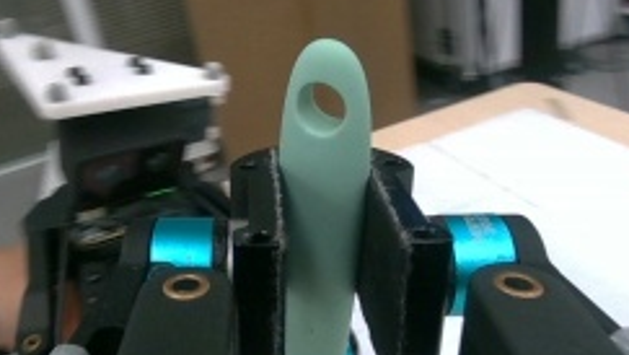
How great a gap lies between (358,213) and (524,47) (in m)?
1.445

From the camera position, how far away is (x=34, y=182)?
231.1 cm

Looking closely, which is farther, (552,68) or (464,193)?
(552,68)

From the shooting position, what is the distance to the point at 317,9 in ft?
6.227

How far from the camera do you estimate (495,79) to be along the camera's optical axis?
2.218m

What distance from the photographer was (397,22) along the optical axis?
2.017m

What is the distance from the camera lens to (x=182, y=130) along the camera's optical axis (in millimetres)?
208

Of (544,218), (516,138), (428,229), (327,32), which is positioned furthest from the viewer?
(327,32)

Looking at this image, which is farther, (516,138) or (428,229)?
(516,138)

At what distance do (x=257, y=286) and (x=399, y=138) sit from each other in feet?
1.983

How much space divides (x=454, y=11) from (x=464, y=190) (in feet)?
5.938

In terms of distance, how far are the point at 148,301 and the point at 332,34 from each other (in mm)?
1956

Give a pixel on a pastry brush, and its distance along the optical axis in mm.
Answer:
(324, 242), 103 mm

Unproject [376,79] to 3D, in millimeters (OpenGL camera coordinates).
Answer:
(219, 357, -2076)

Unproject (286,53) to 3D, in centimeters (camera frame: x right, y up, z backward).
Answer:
(-10.2, 42.6, -192.8)

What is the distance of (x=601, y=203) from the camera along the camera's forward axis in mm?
483

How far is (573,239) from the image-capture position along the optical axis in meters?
0.447

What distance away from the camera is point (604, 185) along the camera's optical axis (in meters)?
0.505
